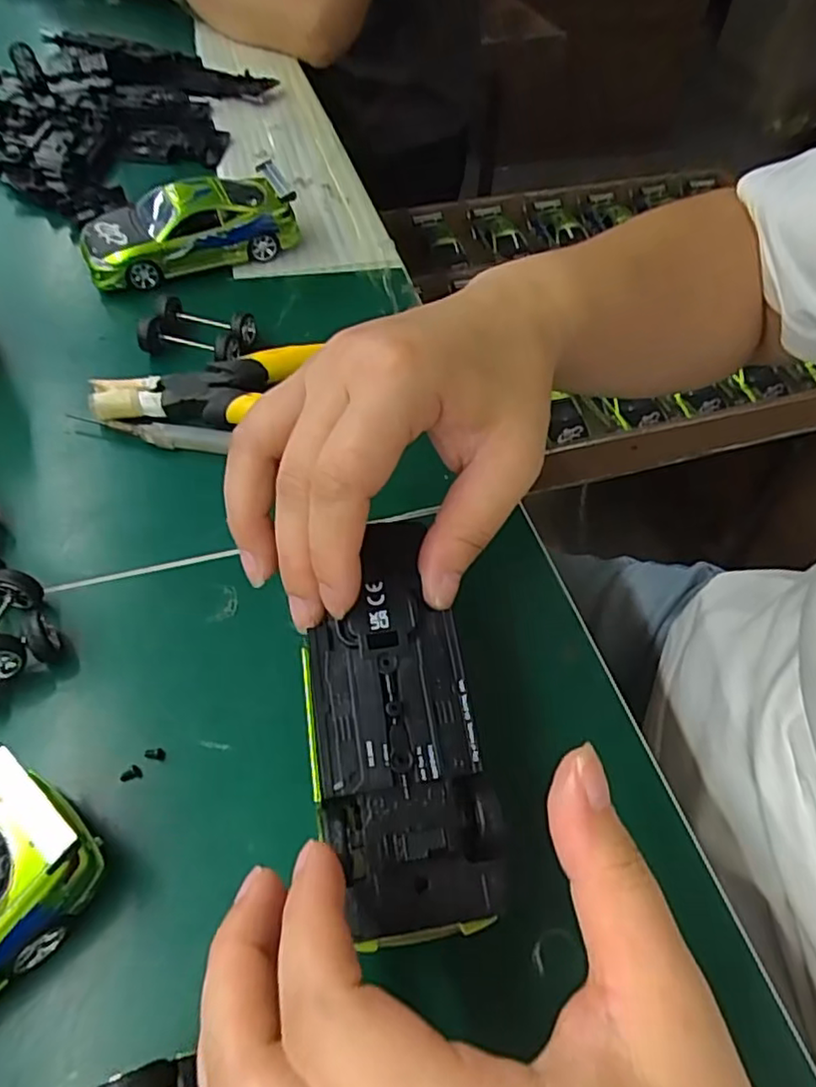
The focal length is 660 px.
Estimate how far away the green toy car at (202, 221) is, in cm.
40.8
